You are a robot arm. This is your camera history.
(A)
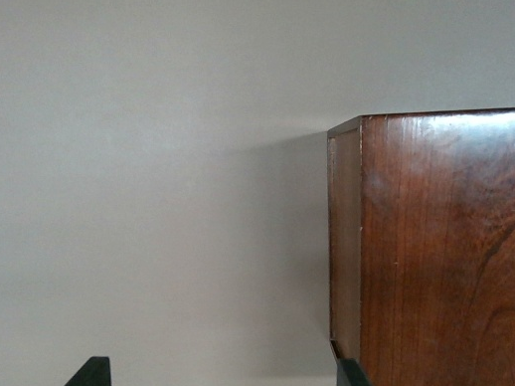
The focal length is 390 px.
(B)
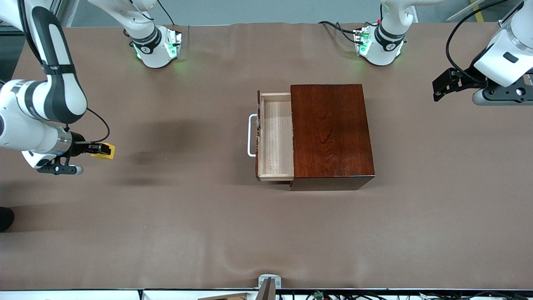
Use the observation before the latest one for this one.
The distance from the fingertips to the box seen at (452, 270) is 32.6 cm.
